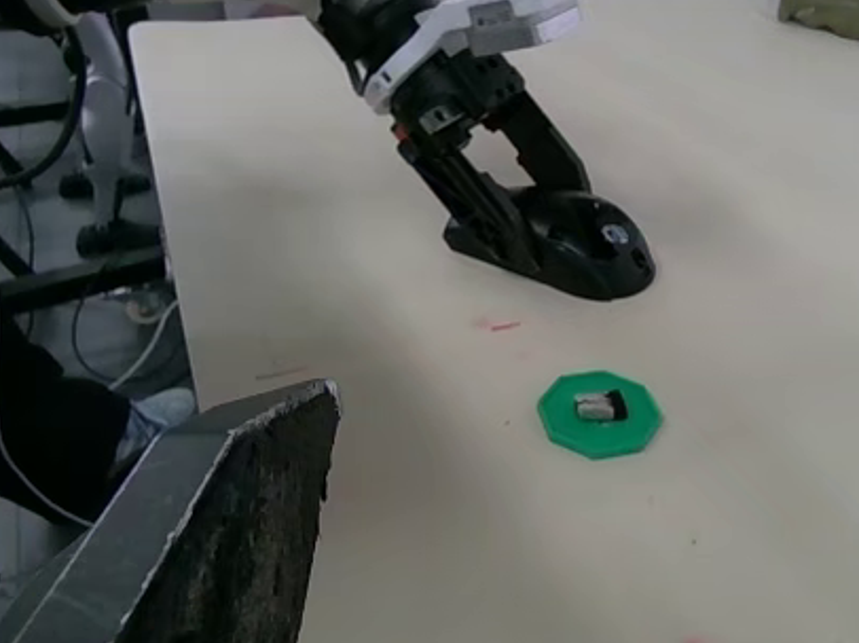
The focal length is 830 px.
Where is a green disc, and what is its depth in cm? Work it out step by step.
Position in the image: (593, 438)
Opposite edges: (544, 393), (652, 435)
Apparent span = √((652 - 544)² + (435 - 393)²) = 116 px
Actual span ≈ 4.6 cm
Distance from the camera = focal length × actual span / apparent span = 830 × 4.6 / 116 = 32.9 cm
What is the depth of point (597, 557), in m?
0.267
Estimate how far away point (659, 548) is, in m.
0.271
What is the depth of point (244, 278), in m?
0.390
